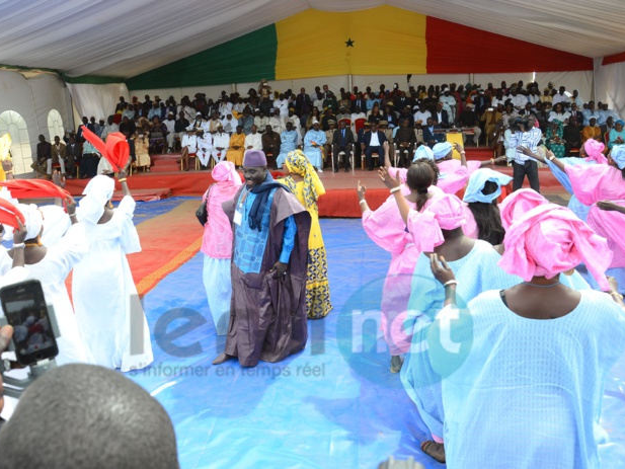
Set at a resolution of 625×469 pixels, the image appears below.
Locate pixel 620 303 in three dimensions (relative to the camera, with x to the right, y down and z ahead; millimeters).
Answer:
(1073, 240, 2093)

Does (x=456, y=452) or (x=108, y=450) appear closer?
(x=108, y=450)

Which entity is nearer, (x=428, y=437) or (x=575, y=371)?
(x=575, y=371)

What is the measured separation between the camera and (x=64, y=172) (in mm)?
14629

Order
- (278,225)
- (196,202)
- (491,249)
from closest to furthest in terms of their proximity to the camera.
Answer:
(491,249) → (278,225) → (196,202)

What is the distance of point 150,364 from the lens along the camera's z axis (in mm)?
4680

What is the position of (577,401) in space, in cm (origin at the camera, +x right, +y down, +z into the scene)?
(90, 57, 204)

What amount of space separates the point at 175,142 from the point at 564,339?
50.5 feet

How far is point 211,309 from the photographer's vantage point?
5.35 meters

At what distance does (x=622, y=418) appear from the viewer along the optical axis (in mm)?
3693

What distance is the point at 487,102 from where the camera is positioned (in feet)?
51.7

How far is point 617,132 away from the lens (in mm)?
13523

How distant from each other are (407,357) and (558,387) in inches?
72.0

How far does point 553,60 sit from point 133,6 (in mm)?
11973

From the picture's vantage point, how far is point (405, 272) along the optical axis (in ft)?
13.7

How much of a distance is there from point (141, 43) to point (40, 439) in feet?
48.0

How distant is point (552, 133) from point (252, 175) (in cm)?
1112

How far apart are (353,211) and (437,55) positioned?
9061 mm

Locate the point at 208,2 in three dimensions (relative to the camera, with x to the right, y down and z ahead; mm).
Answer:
(-2161, -4801, 12266)

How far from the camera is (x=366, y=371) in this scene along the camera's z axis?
4430 millimetres

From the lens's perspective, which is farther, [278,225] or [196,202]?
[196,202]

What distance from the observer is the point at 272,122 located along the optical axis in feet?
50.5

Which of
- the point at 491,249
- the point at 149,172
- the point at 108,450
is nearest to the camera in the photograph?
the point at 108,450
